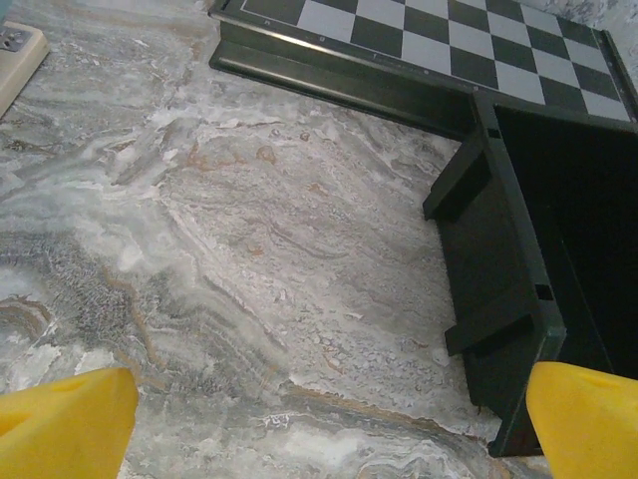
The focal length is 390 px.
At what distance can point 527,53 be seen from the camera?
0.34 meters

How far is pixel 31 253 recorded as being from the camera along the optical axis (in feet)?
0.64

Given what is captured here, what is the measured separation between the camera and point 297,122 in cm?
28.7

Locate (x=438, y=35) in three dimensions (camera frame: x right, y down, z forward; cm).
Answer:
(9.3, -16.7, 31.7)

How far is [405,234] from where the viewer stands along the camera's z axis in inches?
10.12

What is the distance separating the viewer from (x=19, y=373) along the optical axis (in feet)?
0.56

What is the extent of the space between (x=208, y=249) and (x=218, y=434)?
9.5 centimetres

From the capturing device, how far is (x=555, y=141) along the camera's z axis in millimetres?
236

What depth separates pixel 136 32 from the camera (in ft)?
0.98

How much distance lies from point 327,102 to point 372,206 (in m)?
0.10

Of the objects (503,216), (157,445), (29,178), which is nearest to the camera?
(157,445)

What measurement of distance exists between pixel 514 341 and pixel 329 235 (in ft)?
0.39

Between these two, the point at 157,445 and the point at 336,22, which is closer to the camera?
the point at 157,445

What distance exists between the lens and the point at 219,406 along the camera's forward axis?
0.18 m

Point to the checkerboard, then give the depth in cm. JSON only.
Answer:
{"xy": [450, 40], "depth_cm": 31.8}

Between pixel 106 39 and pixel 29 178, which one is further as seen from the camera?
pixel 106 39

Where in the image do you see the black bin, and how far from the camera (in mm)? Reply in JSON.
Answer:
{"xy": [498, 269], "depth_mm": 190}

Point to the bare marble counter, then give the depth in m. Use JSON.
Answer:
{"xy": [249, 249], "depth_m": 0.225}

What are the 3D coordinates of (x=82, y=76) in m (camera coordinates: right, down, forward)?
(-0.165, -0.112, 0.264)

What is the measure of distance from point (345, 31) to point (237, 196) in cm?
15.3
